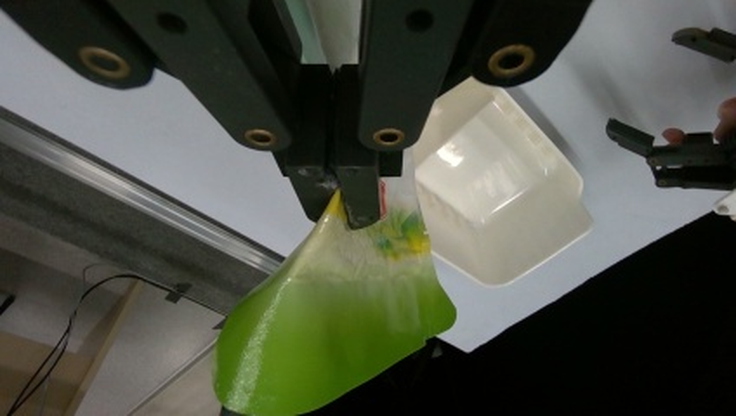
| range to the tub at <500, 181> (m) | 0.43 |
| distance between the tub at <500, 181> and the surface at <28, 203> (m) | 1.40 |
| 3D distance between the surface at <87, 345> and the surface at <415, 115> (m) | 1.78 |
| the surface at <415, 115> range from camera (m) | 0.07 |
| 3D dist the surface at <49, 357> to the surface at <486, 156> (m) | 1.35 |
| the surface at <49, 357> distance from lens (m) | 1.09 |
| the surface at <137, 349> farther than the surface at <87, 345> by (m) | 0.28 |
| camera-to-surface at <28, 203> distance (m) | 1.16 |
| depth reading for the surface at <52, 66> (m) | 0.31 |
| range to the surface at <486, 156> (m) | 0.41 |
